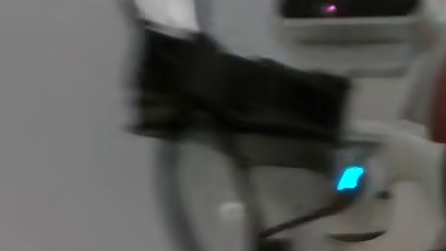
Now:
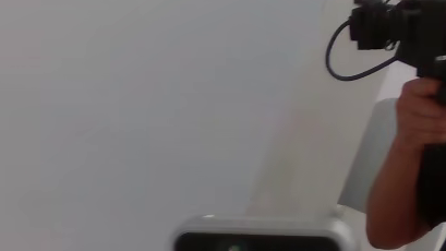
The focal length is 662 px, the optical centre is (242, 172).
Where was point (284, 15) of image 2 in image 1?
out of view
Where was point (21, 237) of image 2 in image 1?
[81, 127]
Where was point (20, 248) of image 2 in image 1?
[81, 138]
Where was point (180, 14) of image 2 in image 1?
out of view
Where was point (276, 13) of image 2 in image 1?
out of view
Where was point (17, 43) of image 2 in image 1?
out of view
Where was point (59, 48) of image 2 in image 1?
out of view
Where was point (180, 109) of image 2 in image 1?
out of view
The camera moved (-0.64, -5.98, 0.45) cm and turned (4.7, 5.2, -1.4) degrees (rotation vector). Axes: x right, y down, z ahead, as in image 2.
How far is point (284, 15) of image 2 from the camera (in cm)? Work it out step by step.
In image 1: out of view, so can't triangulate
Depth by eye ~ 66.7 cm
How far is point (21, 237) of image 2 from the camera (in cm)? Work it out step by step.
In image 1: (81, 127)
Lens distortion: small
Without the rotation = (81, 127) rotated by (-4.7, -5.2, 1.4) degrees = (17, 176)
Shift in y = 176 - 237 = -61 px
Pixels from centre = 176 - 172 = 4 px
Depth = (focal length * move down - pixels from centre * move ahead) / shift = (662 * (-5.98) - 4 * 0.45) / (-61) = (-3958.76 - 1.8) / (-61) = -3960.56 / (-61) = 64.9 cm
